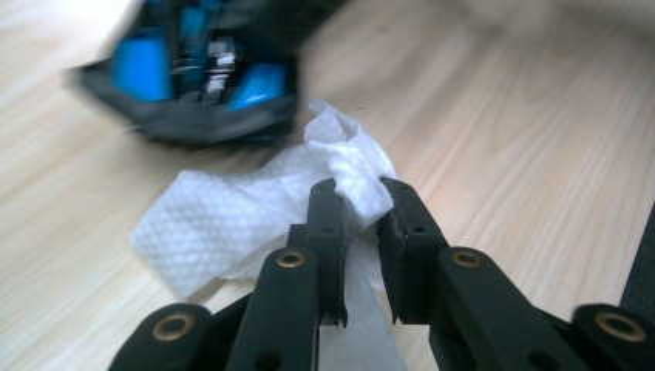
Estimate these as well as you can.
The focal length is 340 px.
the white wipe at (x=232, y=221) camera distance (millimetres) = 94
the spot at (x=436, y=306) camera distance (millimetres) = 71
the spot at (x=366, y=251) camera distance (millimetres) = 92
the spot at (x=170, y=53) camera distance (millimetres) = 115
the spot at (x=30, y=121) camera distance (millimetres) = 126
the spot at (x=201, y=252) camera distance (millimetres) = 94
